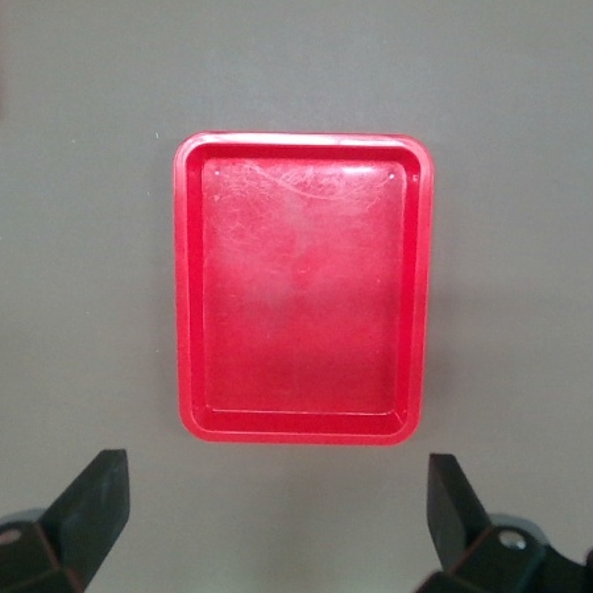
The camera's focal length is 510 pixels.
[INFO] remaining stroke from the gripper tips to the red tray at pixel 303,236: 40.3 cm
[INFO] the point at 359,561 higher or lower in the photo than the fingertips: lower
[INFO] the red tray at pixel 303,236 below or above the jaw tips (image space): above
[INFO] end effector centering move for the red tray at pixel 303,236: 0.0 cm to the right, 5.9 cm up
